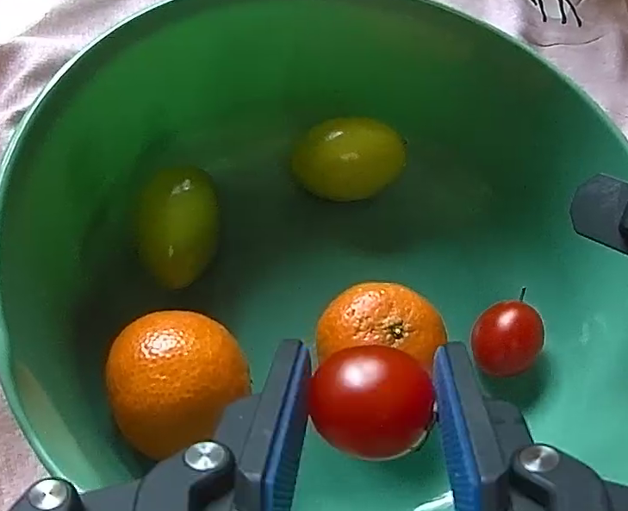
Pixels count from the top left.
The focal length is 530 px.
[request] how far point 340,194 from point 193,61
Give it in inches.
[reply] Looks like 3.1 in.
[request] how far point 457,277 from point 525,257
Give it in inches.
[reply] Looks like 1.2 in.
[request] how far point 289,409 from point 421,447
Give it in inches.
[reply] Looks like 3.9 in.
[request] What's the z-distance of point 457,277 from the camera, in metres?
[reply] Depth: 0.214 m.
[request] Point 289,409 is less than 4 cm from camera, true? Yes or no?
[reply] no
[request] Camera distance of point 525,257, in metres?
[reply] Close to 0.209 m.
